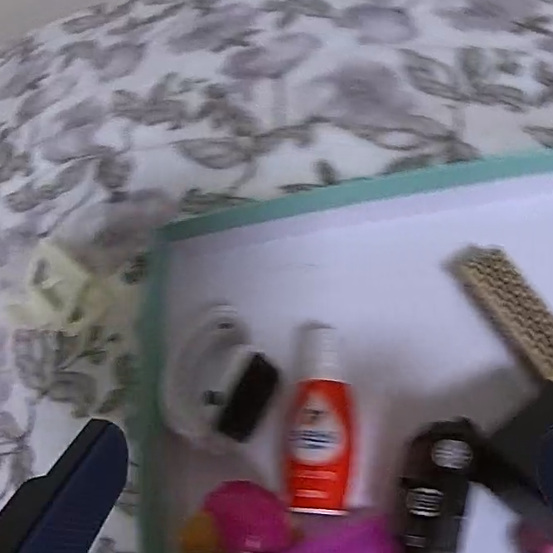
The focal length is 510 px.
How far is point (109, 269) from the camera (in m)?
0.276
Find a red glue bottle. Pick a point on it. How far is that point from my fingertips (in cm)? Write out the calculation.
Where the fingertips would meet: at (332, 417), depth ≈ 12.9 cm
Red glue bottle: at (320, 431), depth ≈ 19.0 cm
Ahead = object depth − fingertip depth = 19.0 − 12.9 = 6.1 cm
Right of the fingertips ≈ -0.4 cm
Down from the fingertips ≈ 2.3 cm
Total distance = √(ahead² + right² + down²) = √(6.1² + (-0.4)² + 2.3²) = 6.5 cm
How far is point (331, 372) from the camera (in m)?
0.205
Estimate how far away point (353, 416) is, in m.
0.199
